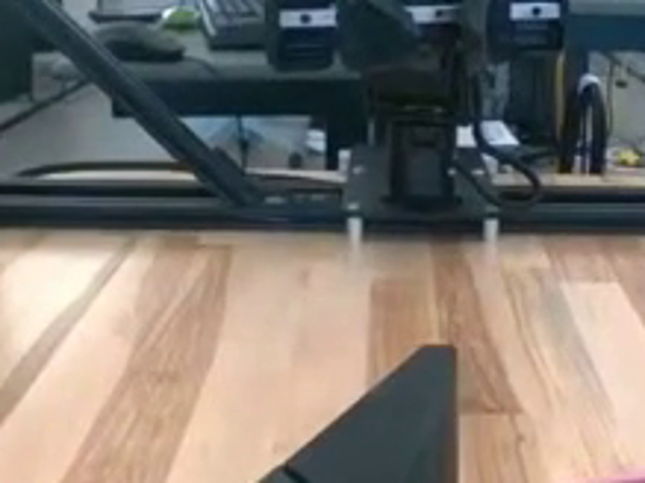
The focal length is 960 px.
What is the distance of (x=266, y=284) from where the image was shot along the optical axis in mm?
674

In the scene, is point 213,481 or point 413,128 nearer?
point 213,481

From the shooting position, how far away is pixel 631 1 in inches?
51.94

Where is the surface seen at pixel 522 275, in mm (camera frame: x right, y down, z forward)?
(147, 25, 684)

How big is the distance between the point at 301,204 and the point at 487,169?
0.558ft

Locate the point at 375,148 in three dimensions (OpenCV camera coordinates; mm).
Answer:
(53, -87, 904)

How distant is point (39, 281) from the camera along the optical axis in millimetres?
686

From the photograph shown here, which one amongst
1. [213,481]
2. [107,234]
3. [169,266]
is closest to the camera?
[213,481]

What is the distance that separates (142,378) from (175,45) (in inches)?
28.62

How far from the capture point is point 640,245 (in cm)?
73.6

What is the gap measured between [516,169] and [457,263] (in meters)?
0.166

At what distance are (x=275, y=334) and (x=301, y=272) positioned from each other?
0.110 metres

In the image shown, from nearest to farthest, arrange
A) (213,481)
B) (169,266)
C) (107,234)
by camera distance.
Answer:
(213,481) < (169,266) < (107,234)

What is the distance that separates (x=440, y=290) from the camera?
0.656 metres

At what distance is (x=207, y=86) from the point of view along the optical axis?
1161mm

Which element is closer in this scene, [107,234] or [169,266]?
[169,266]

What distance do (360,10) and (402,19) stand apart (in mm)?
30

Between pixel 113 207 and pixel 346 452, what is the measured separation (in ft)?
2.428

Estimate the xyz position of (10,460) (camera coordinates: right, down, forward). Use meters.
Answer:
(-0.140, 0.101, 0.470)

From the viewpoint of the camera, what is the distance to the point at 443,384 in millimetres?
93

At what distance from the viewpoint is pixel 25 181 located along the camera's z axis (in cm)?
85.6

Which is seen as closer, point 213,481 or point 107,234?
point 213,481

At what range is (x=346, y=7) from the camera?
0.576 metres
